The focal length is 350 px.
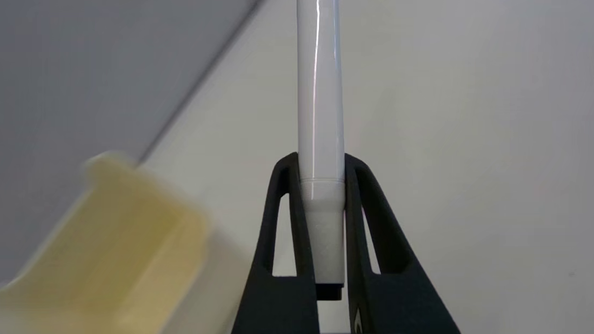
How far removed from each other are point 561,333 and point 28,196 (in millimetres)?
449

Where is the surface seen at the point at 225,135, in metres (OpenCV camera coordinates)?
(-0.076, -0.033, 0.371)

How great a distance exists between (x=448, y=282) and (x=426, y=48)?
24.1cm

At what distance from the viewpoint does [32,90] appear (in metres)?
0.28

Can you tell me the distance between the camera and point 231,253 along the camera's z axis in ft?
1.02

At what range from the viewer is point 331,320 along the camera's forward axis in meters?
0.27

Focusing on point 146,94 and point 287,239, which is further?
point 146,94

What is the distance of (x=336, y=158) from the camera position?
119 millimetres

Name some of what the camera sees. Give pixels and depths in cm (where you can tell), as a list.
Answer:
- cream bin (108,263)
- marker (319,117): 12.3 cm

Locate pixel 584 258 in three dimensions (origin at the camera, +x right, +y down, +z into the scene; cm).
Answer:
(21.9, 7.0, 26.0)

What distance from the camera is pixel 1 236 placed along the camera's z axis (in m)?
0.31

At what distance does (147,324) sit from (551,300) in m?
0.33

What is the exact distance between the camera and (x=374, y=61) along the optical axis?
37.8 cm

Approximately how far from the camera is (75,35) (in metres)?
0.29

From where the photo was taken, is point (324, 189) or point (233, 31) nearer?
point (324, 189)

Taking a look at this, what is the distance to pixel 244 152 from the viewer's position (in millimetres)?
358

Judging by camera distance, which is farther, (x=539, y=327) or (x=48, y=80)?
(x=48, y=80)

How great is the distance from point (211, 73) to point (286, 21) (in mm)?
110
